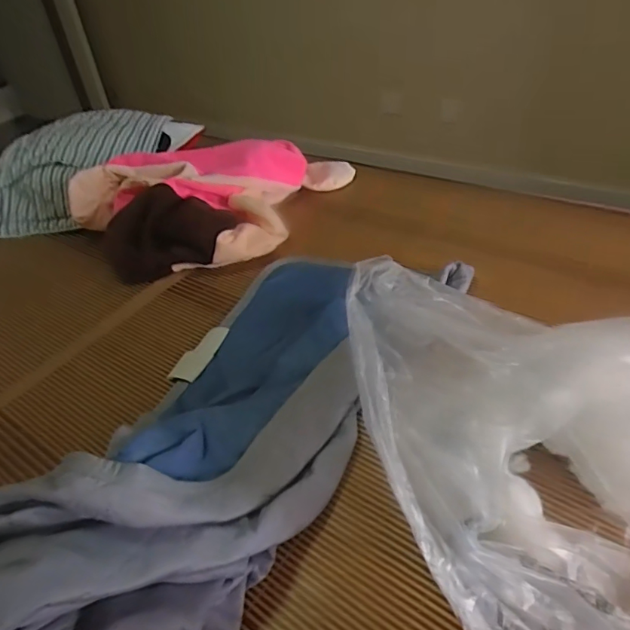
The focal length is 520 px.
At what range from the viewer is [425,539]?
345mm

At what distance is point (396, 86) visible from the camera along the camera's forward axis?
241.1 centimetres

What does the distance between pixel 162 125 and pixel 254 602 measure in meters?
1.009

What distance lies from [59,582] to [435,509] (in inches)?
9.90

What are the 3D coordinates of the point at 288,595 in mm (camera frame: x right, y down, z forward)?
(-23, 245, 450)

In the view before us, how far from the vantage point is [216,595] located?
410 millimetres

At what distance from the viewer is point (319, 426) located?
1.805 feet

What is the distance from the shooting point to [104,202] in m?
0.928

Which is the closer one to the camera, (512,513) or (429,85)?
(512,513)

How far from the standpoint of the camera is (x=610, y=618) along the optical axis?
0.376 m

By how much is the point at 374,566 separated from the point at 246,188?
68.3cm

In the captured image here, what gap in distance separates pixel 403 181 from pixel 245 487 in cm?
73.9

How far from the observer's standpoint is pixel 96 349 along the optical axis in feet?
2.437

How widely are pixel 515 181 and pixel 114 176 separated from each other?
1829 mm

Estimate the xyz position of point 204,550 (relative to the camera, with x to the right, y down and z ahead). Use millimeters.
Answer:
(-83, 178, 390)

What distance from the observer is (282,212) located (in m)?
0.939

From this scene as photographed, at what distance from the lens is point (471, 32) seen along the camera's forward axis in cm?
211.5

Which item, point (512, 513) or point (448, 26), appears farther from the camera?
point (448, 26)

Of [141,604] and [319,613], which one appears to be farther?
[319,613]

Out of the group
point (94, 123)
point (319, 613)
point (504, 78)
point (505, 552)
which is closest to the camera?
point (505, 552)

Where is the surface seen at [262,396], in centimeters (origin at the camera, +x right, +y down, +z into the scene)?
(-5.9, 9.1, 58.2)

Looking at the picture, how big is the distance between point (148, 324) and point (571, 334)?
63.1cm

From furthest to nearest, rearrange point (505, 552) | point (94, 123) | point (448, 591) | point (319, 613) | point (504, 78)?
point (504, 78) > point (94, 123) > point (319, 613) > point (505, 552) > point (448, 591)
